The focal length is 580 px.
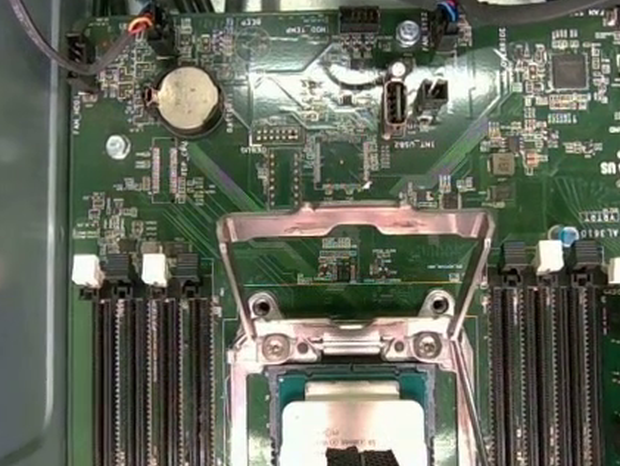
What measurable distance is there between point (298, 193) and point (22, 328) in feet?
0.295

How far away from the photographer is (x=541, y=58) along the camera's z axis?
0.187m

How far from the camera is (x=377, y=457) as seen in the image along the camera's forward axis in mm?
151

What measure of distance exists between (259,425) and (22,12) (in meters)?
0.137

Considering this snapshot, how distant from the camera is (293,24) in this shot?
0.192m

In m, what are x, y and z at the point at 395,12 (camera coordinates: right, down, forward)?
(0.028, -0.072, 0.190)

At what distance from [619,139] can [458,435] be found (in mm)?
107

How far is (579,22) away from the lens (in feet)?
0.616

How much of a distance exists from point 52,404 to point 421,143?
0.141m

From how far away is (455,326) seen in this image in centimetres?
17.8

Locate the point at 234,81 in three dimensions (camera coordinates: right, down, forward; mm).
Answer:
(-24, -49, 191)

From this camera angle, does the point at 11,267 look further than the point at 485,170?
No

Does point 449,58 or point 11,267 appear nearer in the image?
point 11,267

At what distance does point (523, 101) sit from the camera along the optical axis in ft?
0.612

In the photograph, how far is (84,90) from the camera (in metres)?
0.192

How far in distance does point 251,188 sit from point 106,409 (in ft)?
0.272

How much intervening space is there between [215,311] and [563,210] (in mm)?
115

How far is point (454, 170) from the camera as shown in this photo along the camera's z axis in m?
0.186

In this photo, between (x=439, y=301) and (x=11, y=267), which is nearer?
(x=11, y=267)

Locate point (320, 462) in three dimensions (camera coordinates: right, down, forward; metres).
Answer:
(0.003, 0.066, 0.166)

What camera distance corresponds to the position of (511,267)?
7.09 inches
